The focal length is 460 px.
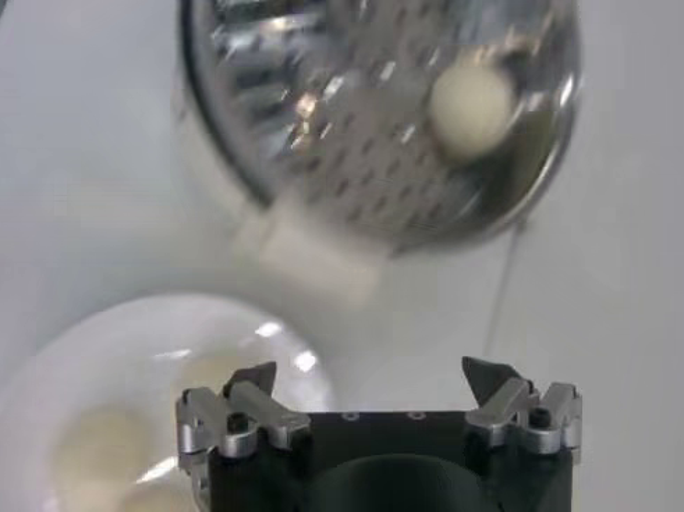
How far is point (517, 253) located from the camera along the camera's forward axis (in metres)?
0.61

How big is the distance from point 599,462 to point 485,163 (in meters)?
0.53

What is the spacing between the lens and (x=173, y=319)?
0.41 m

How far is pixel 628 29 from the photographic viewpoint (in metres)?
0.66

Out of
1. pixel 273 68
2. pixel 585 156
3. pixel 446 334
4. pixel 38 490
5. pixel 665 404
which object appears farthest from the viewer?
pixel 665 404

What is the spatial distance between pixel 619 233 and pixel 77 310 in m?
0.72

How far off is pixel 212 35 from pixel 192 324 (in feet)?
0.80

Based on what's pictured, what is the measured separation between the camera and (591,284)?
66.8cm

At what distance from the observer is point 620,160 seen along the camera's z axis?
0.66m

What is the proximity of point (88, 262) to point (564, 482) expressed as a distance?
1.312ft

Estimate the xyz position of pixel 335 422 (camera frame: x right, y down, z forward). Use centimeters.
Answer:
(-0.2, 5.9, 16.3)

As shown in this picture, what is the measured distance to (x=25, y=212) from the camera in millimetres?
387

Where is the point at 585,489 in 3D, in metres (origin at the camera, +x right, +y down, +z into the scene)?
(0.352, 0.336, 0.642)

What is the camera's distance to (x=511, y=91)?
37.1 centimetres

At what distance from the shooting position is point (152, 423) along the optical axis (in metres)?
0.42

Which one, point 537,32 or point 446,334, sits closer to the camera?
point 537,32

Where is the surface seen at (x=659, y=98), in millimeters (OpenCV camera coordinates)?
(484, -241, 686)

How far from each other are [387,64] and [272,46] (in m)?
0.09

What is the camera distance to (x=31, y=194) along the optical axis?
38.9 cm

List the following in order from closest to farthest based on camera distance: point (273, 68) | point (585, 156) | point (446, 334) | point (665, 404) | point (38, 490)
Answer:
1. point (273, 68)
2. point (38, 490)
3. point (446, 334)
4. point (585, 156)
5. point (665, 404)

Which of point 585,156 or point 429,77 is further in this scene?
point 585,156

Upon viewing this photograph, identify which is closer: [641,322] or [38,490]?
[38,490]

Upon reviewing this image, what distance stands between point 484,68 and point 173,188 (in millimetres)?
296
